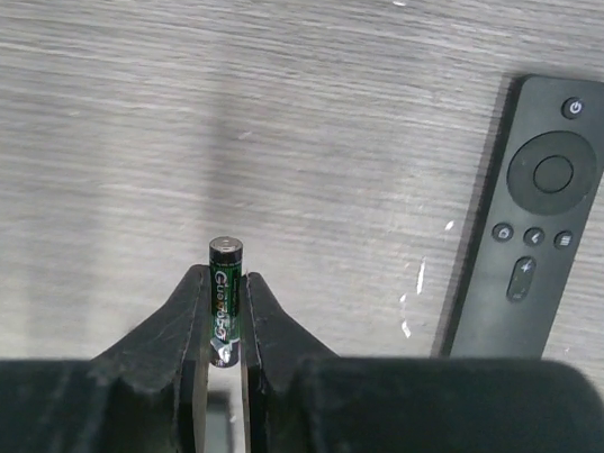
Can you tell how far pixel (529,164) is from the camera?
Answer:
20 centimeters
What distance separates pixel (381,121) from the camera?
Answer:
20 centimeters
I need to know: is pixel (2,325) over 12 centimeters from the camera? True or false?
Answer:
True
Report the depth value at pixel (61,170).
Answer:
20 centimeters
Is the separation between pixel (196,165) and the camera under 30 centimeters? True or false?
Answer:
True
